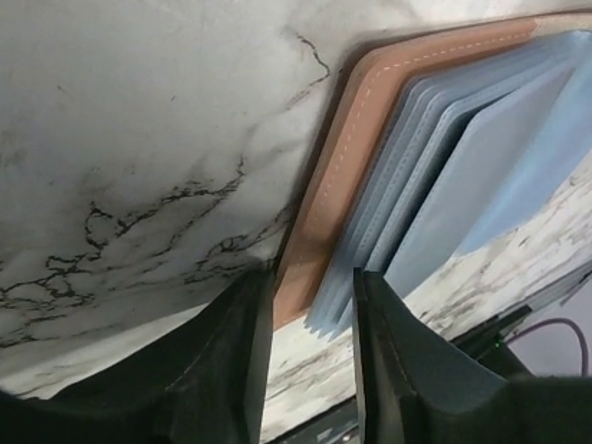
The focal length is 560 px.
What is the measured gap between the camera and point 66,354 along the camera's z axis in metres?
0.126

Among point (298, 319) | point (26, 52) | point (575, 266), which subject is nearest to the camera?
point (26, 52)

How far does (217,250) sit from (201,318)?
2.5 cm

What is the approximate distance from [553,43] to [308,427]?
316 mm

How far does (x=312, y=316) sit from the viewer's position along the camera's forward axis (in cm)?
17.3

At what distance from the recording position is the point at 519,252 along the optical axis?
0.355m

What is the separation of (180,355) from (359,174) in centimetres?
6.2

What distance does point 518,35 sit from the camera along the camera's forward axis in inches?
5.14

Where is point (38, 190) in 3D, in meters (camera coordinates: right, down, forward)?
(-0.038, -0.005, 0.086)

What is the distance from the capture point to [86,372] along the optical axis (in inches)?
5.45

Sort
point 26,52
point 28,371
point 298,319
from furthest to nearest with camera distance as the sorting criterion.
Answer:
1. point 298,319
2. point 28,371
3. point 26,52

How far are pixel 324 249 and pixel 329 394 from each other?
0.207 m

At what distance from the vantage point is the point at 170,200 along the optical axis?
106mm

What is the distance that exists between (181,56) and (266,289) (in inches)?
2.62

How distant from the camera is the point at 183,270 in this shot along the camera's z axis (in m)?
0.128

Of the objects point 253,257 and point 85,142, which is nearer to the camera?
point 85,142

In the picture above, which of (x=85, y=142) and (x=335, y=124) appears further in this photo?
(x=335, y=124)

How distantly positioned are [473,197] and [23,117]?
12.2 cm

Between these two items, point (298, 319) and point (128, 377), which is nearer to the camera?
point (128, 377)

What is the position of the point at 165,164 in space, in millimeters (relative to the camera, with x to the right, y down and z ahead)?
(-22, -10, 98)

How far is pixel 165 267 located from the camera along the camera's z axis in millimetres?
123

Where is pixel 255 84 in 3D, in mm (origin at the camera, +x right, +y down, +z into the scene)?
(-7, -23, 95)

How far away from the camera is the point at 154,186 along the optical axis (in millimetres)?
101
